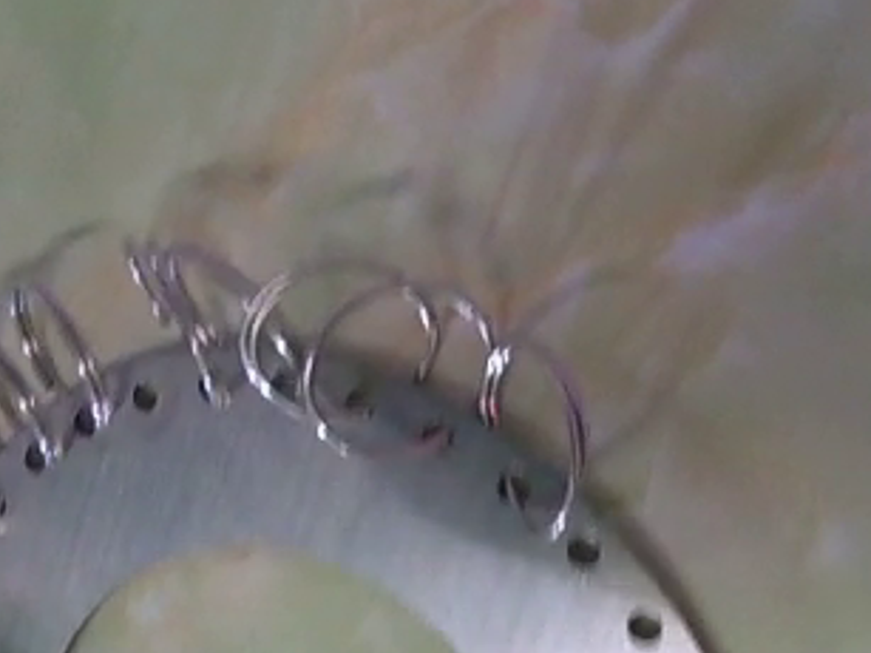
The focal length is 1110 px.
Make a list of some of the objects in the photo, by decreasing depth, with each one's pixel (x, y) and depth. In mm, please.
silver wire ring: [35, 347], 161 mm
silver wire ring: [160, 271], 151 mm
silver wire ring: [497, 367], 136 mm

